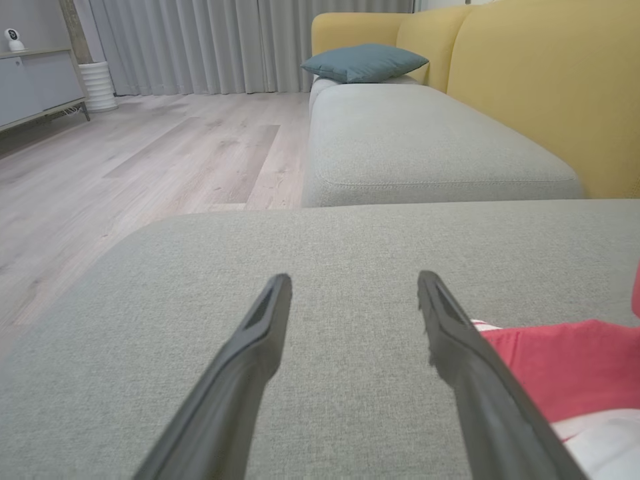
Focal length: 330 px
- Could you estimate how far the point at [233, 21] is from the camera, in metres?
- 3.208 m
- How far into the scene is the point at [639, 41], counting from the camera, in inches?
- 20.2 in
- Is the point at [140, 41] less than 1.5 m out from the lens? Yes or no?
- no
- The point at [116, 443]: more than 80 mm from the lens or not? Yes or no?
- yes
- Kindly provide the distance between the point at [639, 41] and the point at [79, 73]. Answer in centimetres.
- 319.7 cm
